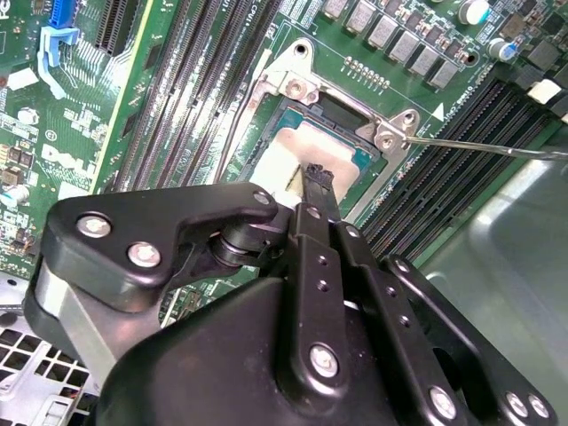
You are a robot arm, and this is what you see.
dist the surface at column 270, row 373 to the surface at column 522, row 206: 15.8 cm
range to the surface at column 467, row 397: 8.9 cm
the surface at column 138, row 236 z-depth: 7.4 cm
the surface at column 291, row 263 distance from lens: 9.3 cm
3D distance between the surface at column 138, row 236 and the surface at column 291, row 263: 3.9 cm
